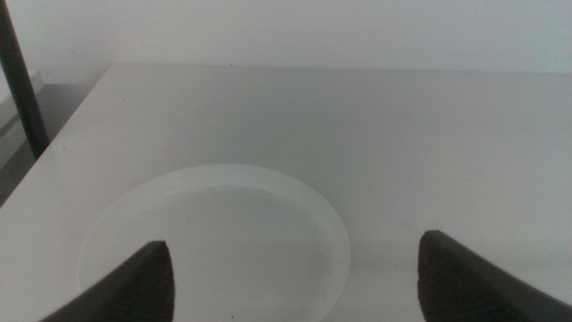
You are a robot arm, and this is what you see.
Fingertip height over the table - 144 millimeters
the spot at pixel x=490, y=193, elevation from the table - 0 millimeters
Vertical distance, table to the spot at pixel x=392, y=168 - 0 millimeters
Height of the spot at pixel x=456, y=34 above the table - 66 millimeters
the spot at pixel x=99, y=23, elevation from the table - 65 millimeters
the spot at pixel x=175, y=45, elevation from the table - 36 millimeters
